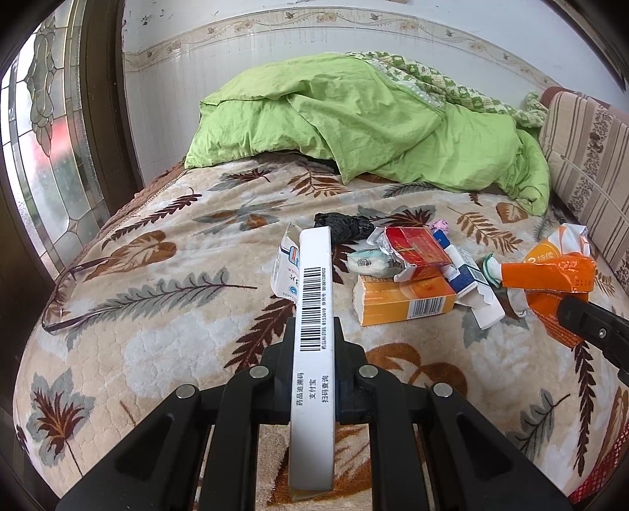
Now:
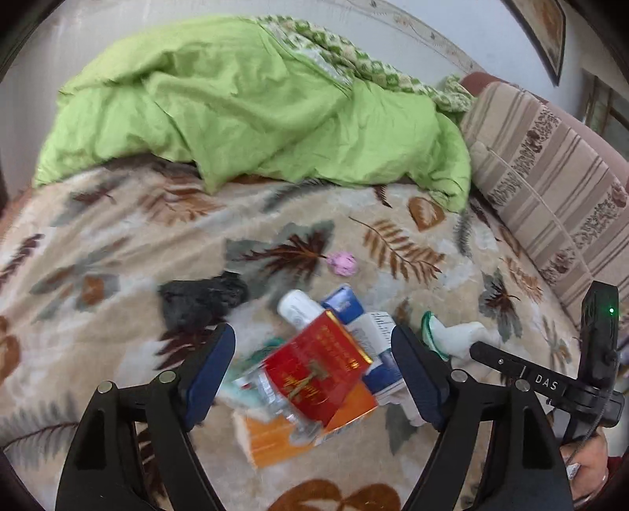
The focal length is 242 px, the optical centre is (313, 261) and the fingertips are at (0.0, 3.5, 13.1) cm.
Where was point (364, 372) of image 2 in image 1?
[448, 272]
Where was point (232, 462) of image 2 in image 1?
[345, 318]
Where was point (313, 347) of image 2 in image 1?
[414, 239]
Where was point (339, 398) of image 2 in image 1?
[428, 265]
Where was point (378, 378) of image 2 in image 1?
[457, 284]
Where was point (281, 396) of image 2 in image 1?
[393, 249]
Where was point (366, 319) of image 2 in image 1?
[452, 249]
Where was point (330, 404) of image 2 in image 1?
[424, 264]
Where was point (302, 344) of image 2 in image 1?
[407, 235]
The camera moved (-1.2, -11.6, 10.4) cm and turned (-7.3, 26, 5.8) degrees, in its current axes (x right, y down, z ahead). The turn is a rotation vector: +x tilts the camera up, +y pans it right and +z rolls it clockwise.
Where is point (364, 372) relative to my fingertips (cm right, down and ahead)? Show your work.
Match in image 1: (448, 272)
Lens distortion: too large to triangulate
Depth ~ 15.6 cm
Right of the camera ~ 3.6 cm
Down from the camera ~ 7.8 cm
From the fingertips = (right, down, depth) - fingertips = (3.6, 7.8, 15.6) - (0.0, 3.5, 13.1) = (3.6, 4.3, 2.5) cm
If I closed now, would that point be between the fingertips? no
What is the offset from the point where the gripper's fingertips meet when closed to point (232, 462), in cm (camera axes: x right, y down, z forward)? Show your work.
Match in image 1: (345, 318)
Lens distortion: too large to triangulate
Depth ~ 12.0 cm
Right of the camera ~ -5.8 cm
Down from the camera ~ 14.3 cm
From the fingertips = (right, down, depth) - fingertips = (-5.8, 14.3, 12.0) - (0.0, 3.5, 13.1) = (-5.8, 10.8, -1.1) cm
If I closed now, would that point be between the fingertips? no
